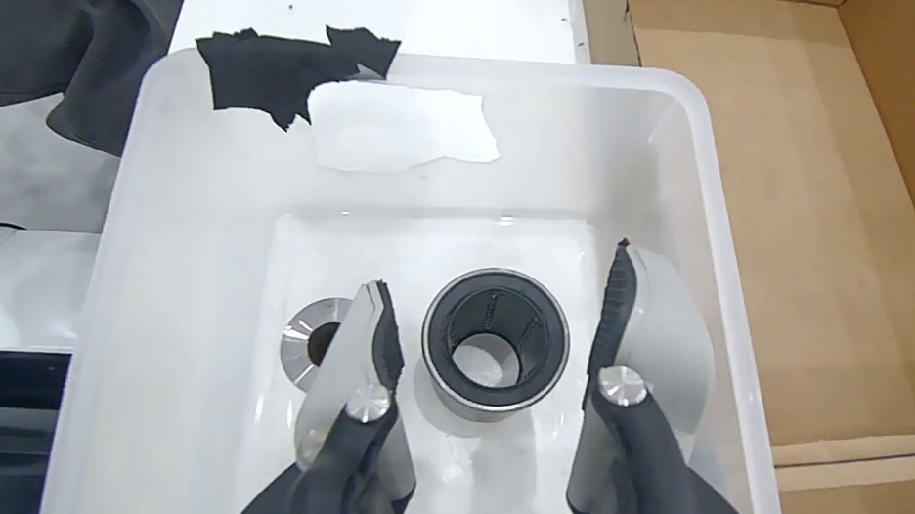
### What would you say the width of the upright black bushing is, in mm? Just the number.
51

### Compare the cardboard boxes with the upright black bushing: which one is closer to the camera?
upright black bushing

